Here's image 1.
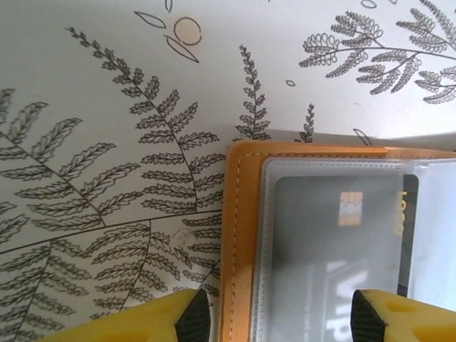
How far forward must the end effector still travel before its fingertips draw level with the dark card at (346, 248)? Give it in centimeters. 2.5
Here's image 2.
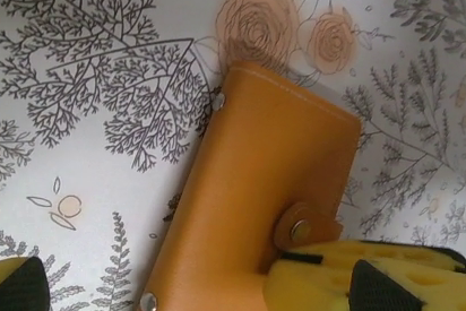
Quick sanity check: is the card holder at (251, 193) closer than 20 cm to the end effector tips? yes
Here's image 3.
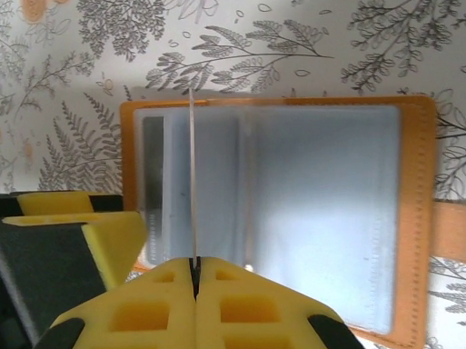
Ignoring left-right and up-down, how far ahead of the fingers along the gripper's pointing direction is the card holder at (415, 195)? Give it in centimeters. 4.5
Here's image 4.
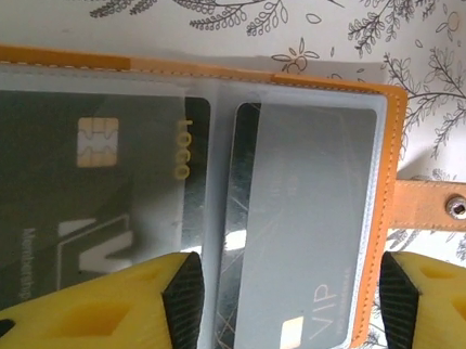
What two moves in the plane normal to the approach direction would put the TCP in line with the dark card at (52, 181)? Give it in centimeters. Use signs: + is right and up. -5.1, 2.1
